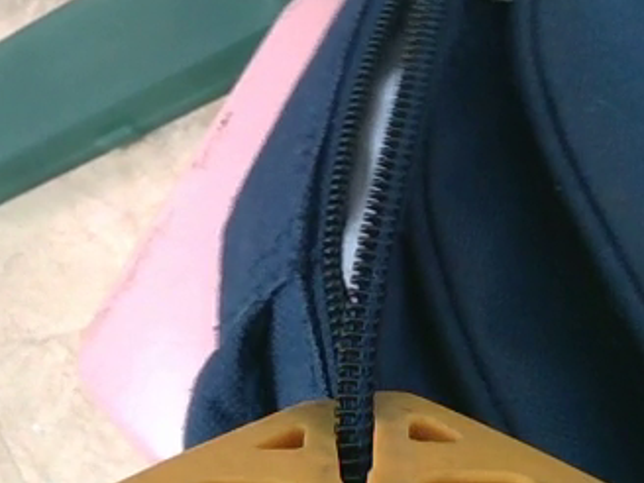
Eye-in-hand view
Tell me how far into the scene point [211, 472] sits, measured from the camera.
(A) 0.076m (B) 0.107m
A
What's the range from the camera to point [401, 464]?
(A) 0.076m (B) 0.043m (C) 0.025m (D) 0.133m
A
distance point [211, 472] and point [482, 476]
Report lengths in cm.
2.5cm
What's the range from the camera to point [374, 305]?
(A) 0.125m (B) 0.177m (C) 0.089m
C
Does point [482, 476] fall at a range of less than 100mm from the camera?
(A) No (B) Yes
B
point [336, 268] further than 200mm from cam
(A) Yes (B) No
B
